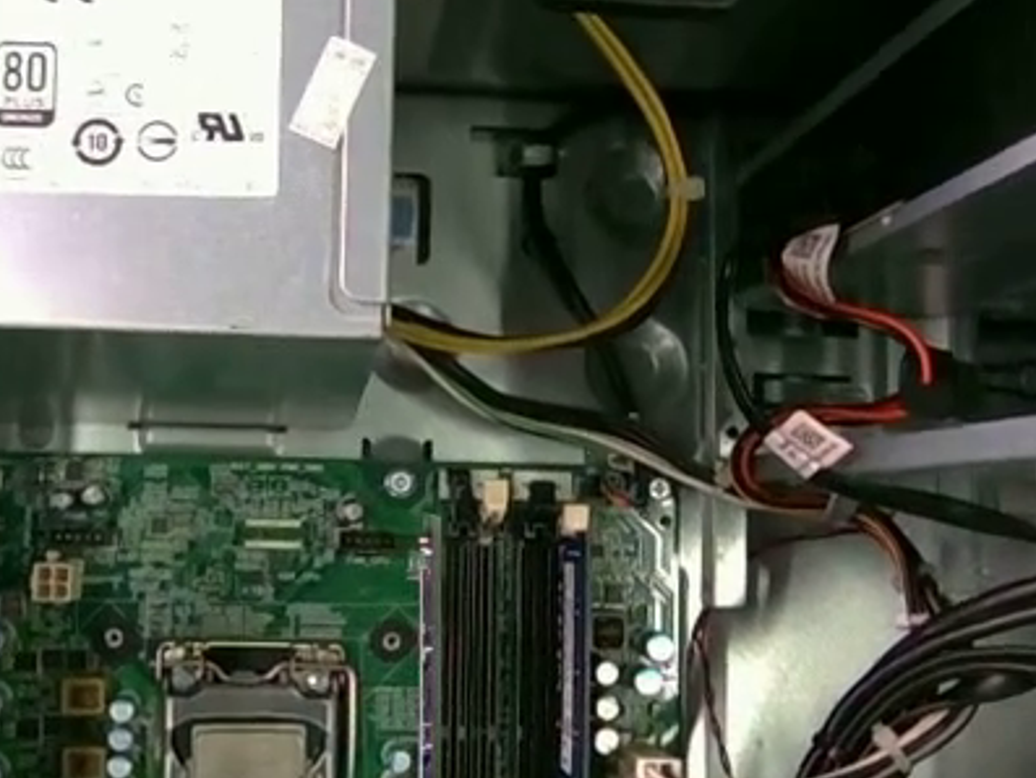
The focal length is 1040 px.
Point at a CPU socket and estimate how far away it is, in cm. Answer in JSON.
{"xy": [254, 734], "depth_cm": 27.5}
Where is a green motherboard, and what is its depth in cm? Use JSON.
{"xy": [137, 727], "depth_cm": 27.7}
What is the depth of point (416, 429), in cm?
29.7
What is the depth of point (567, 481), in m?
0.286
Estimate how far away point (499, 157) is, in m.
0.304
